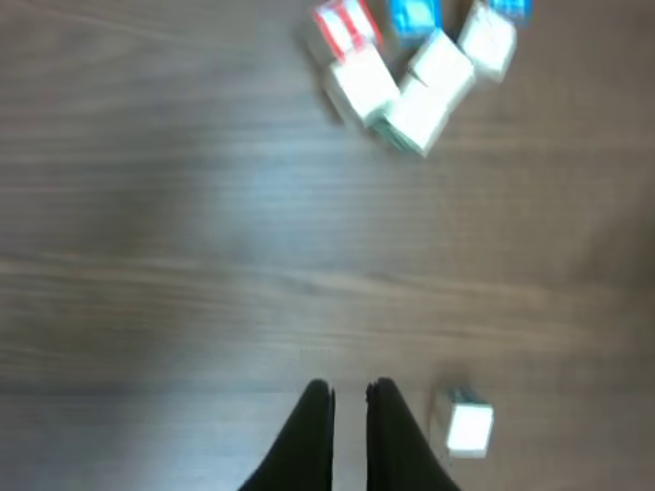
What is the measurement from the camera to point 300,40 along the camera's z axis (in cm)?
26.5

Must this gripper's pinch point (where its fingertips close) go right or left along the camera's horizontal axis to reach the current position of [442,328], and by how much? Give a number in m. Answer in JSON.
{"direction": "right", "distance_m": 0.079}

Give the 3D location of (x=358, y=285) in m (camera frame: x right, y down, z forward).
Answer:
(0.021, 0.026, 0.291)

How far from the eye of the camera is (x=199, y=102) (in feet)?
0.836

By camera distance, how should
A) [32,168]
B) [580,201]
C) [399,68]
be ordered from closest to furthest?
[32,168]
[399,68]
[580,201]

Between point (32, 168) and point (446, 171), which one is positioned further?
point (446, 171)

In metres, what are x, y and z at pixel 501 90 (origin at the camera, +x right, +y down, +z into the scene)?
(0.121, -0.108, 0.302)

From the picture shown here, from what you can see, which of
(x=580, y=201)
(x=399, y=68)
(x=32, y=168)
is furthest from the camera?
(x=580, y=201)

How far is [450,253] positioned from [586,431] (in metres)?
0.205

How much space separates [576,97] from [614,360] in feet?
0.710

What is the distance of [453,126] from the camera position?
29.6 centimetres

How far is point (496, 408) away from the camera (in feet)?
1.087

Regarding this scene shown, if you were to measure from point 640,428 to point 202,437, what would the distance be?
0.368 metres

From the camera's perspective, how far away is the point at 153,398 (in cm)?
26.6

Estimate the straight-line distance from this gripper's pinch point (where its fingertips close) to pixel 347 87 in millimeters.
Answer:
193

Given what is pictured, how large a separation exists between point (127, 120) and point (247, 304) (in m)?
0.124

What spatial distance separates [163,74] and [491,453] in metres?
0.347

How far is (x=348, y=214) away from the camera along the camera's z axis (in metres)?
0.284

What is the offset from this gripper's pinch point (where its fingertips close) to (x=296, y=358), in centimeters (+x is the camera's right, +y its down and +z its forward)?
(-2.2, 3.8, 19.1)

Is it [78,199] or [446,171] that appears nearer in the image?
[78,199]

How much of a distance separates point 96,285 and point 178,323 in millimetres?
49

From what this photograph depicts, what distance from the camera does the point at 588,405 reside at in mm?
355

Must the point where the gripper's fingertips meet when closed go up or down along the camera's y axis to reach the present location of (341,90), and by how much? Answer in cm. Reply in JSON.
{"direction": "up", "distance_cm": 12.1}

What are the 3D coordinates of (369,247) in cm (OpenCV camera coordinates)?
(2.8, 0.1, 29.0)

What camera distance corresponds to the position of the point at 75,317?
25.1 cm

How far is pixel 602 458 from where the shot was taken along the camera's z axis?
0.366 metres
